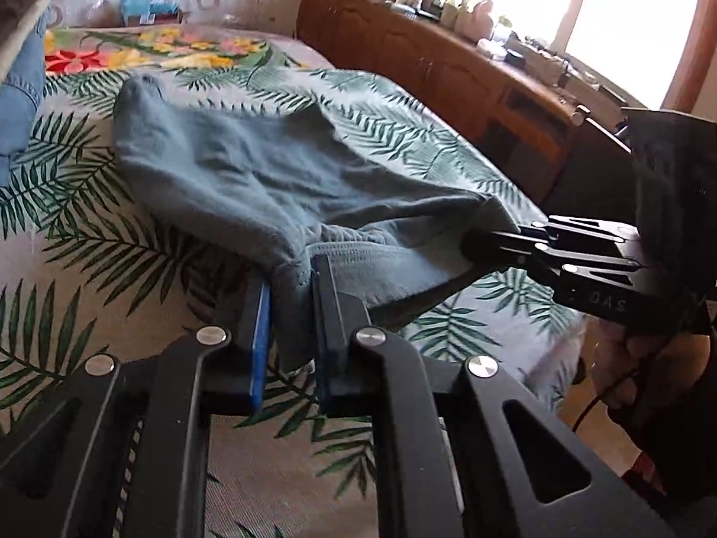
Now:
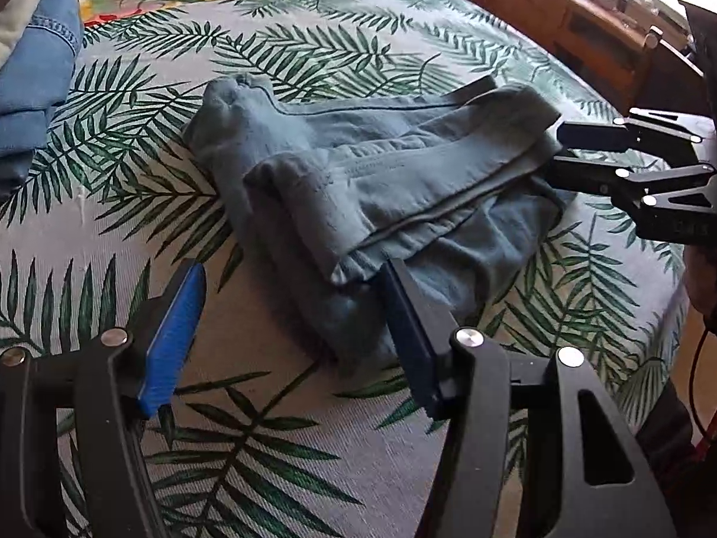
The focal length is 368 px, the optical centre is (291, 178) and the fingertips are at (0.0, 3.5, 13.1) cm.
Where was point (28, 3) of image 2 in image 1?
[5, 62]
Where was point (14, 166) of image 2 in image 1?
out of view
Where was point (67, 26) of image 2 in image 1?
[33, 85]
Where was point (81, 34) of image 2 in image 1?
[43, 88]
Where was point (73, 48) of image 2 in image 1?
[36, 104]
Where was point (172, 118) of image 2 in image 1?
[108, 176]
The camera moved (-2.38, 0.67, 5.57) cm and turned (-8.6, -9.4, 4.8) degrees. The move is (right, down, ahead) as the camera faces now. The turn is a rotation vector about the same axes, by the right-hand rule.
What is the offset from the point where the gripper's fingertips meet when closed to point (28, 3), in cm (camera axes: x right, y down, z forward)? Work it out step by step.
In image 1: (5, 62)
Lens distortion: too large to triangulate
Depth by eye: about 16.2 cm
Right of the camera: about -16.1 cm
Down from the camera: about -10.7 cm
Offset = (right, down, depth) - fingertips = (-16.1, -10.7, 16.2) - (0.0, 3.5, 13.1) = (-16.1, -14.2, 3.1) cm
Between the fingers? no
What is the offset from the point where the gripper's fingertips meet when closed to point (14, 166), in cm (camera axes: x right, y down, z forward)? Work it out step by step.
In image 1: out of view, so can't triangulate
Depth by eye: about 16.2 cm
Right of the camera: about -15.5 cm
Down from the camera: about -0.7 cm
Offset = (right, down, depth) - fingertips = (-15.5, -0.7, 16.2) - (0.0, 3.5, 13.1) = (-15.5, -4.2, 3.1) cm
Between the fingers? no
